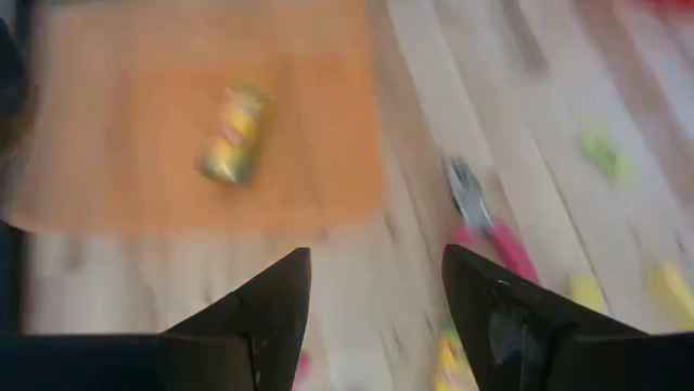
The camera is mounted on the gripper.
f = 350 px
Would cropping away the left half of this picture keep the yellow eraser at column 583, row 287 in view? yes
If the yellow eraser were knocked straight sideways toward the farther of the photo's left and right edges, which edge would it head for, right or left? left
